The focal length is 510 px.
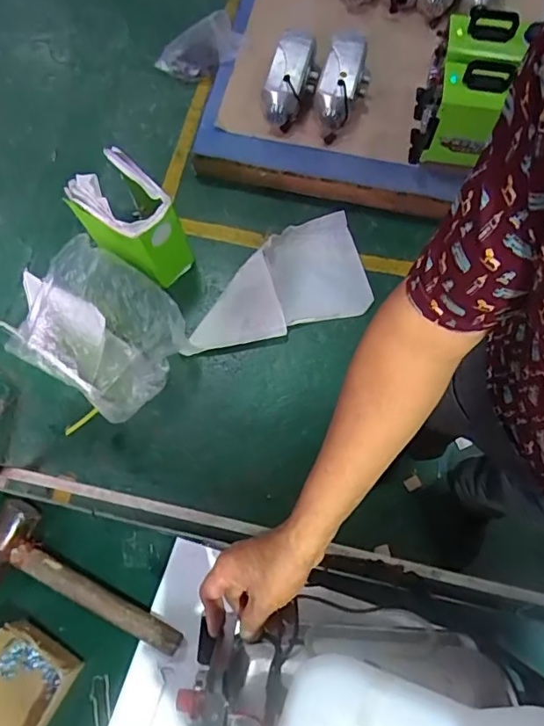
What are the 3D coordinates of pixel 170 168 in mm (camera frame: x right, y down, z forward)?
(-339, -658, 1708)

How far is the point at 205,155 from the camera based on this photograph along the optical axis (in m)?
1.585

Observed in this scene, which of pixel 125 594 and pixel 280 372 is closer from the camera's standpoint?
pixel 125 594

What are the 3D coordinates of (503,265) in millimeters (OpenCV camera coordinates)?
(147, -62, 318)

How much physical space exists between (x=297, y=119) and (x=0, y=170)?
1.036m

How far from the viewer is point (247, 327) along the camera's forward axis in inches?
58.86

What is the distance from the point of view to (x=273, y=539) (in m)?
0.497

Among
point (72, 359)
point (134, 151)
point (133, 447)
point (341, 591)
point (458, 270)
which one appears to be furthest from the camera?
point (134, 151)

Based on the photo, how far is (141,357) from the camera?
1.294 meters

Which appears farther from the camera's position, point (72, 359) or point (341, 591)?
point (72, 359)

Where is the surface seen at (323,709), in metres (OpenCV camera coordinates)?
(0.040, 0.265, 0.401)

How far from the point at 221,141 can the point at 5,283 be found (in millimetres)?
829

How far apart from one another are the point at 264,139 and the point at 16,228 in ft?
3.380

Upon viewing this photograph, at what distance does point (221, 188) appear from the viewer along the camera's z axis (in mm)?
1668

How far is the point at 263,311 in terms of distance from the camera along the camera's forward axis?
4.931 feet

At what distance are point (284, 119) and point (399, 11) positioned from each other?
0.652 m

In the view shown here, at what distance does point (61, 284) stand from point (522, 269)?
1.133 meters

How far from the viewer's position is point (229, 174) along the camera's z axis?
162.1 centimetres

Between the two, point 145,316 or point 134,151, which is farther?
point 134,151

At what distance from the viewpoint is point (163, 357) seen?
1358mm

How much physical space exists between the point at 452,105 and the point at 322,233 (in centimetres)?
50.2

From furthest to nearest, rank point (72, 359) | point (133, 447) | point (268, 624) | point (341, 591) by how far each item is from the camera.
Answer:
point (133, 447), point (72, 359), point (341, 591), point (268, 624)

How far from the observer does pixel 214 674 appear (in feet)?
1.743
